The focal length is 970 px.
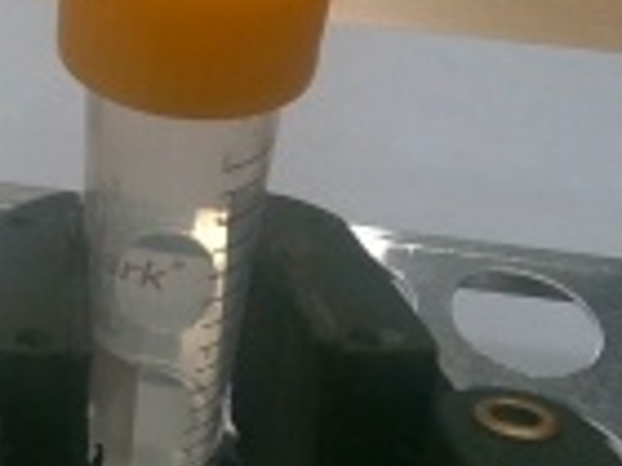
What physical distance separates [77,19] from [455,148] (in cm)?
22.2

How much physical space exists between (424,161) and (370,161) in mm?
15

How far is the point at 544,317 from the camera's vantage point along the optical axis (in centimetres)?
21.1

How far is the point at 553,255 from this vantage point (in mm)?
144

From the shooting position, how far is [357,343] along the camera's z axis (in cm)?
7.8

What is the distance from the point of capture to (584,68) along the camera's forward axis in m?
0.32

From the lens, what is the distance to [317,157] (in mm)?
270

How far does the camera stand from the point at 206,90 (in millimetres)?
68

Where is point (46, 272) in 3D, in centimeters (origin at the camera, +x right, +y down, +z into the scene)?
(-2.3, 0.3, 8.1)

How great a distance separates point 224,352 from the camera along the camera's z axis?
9.1 cm

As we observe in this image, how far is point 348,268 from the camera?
89 millimetres

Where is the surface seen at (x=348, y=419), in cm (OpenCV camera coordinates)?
(0.3, 1.5, 7.8)

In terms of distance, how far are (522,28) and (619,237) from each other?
5.27 inches

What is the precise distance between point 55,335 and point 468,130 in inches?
8.98

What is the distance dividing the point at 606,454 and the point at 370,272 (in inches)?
1.00

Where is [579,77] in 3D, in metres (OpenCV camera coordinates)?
(0.078, -0.046, 0.319)

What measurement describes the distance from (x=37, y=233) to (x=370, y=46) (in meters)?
0.24

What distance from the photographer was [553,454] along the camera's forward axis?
0.07m
